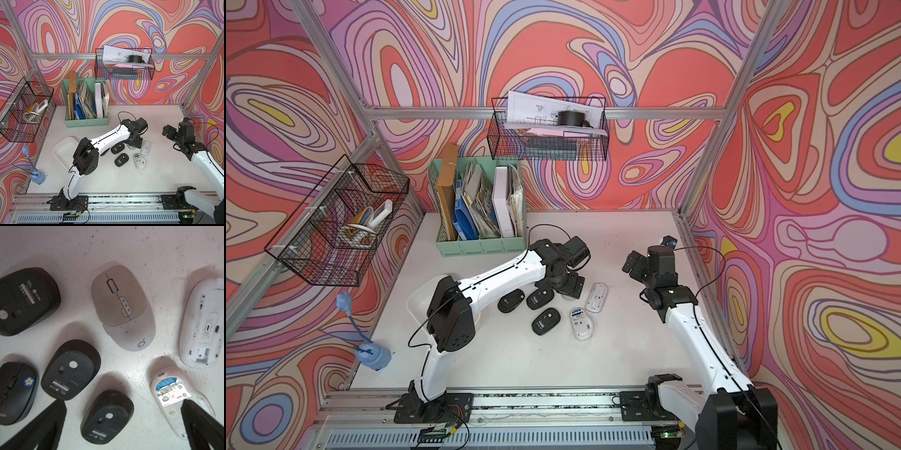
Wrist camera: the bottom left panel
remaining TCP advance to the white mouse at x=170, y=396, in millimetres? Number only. 59
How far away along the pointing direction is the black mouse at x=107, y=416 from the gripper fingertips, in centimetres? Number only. 4.8
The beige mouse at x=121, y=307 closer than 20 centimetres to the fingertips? yes
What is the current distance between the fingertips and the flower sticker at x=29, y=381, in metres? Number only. 0.158
